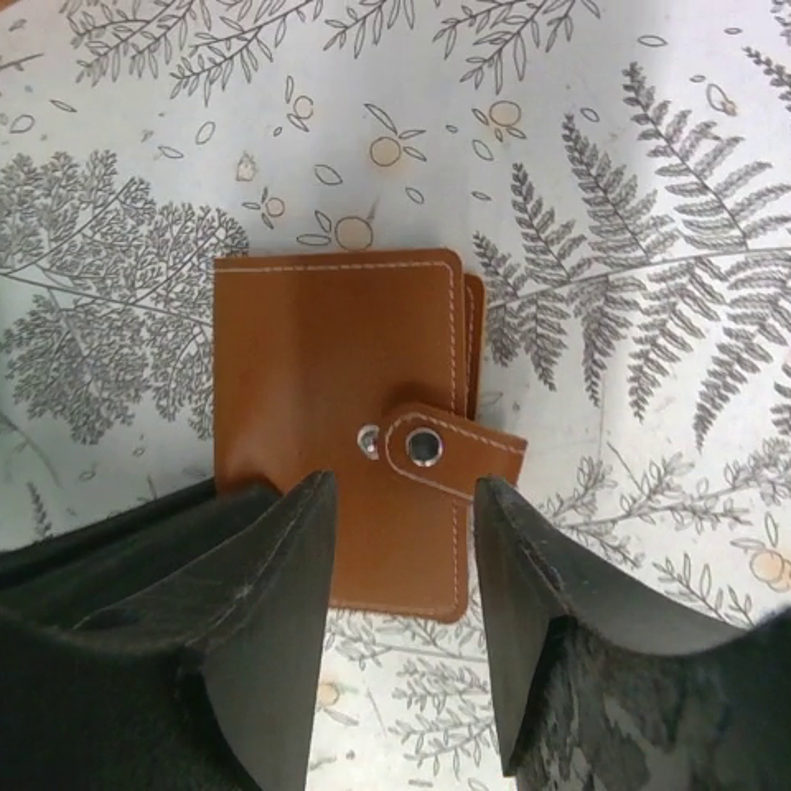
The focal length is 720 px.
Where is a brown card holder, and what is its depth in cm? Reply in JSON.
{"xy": [350, 328], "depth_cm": 19.0}
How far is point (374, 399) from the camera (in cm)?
19.2
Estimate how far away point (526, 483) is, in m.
0.208
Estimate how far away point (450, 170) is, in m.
0.196
